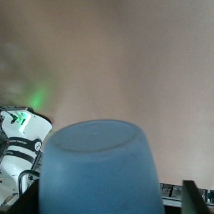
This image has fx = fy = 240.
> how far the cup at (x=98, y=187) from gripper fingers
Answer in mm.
51 mm
